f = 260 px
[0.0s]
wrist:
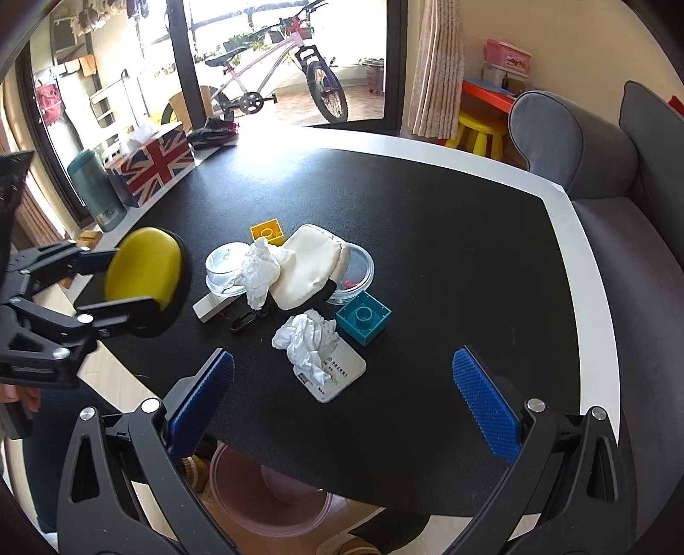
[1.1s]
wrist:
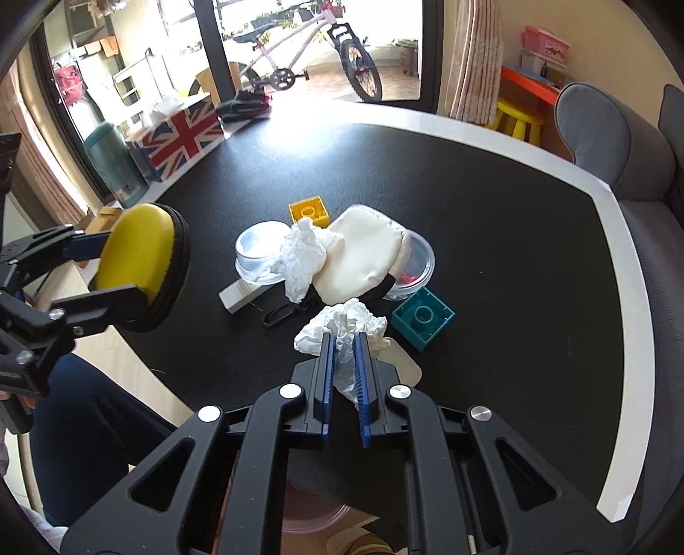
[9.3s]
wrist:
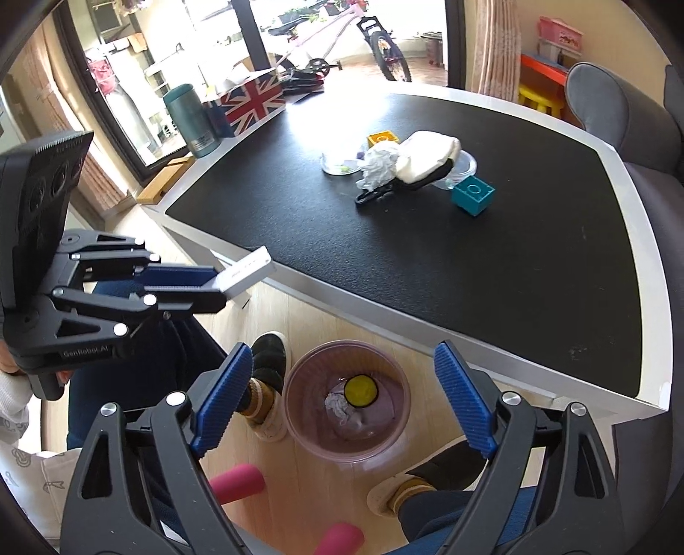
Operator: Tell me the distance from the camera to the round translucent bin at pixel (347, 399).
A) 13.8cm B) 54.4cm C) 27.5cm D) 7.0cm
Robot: B
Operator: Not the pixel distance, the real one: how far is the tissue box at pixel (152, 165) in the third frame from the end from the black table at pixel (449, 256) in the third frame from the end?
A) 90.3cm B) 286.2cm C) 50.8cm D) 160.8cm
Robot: C
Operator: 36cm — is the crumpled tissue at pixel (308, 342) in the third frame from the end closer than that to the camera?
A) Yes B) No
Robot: A
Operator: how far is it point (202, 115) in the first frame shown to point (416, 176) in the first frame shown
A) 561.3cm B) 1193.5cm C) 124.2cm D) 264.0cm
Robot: C
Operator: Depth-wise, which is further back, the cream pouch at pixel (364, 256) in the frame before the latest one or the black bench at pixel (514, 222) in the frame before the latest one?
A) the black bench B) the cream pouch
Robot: A
